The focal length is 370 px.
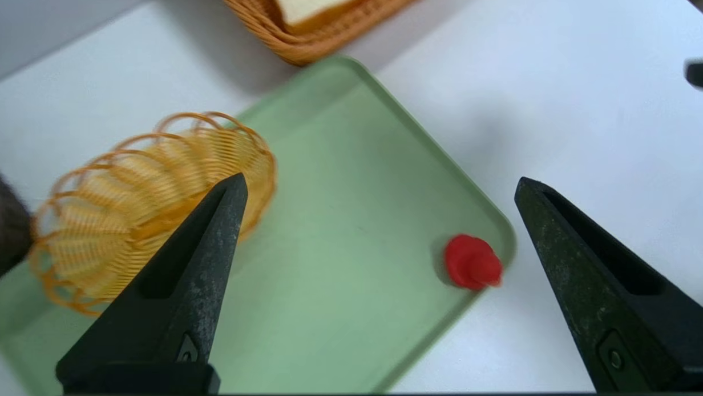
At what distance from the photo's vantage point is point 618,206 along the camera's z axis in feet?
1.215

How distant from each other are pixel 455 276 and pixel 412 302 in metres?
0.044

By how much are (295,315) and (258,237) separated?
7.5cm

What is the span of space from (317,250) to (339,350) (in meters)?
0.086

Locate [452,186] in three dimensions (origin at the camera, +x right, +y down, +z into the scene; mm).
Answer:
(98, -11, 357)

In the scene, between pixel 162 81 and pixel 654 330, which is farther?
pixel 162 81

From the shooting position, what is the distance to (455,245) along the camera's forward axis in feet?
1.050

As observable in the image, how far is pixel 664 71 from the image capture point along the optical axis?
1.382 feet

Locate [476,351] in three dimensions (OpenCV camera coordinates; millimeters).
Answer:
(110, 134, 321)

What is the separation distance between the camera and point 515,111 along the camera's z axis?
38.9cm

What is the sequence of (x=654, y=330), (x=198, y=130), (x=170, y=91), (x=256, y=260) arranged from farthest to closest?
1. (x=170, y=91)
2. (x=256, y=260)
3. (x=198, y=130)
4. (x=654, y=330)

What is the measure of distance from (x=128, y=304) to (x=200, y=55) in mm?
357

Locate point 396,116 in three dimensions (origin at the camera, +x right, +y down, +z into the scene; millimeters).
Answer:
(45, -82, 372)

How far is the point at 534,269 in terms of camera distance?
0.345 meters

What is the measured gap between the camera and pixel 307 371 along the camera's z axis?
302 millimetres

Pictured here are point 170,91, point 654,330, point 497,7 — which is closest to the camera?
point 654,330

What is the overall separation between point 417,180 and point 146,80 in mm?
282

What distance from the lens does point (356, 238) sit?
33.5 centimetres

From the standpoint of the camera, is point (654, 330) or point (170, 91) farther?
point (170, 91)

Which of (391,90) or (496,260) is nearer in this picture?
(496,260)

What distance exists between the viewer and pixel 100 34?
1.195 ft

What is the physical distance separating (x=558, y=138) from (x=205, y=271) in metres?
0.399

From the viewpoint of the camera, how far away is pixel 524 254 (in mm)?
348
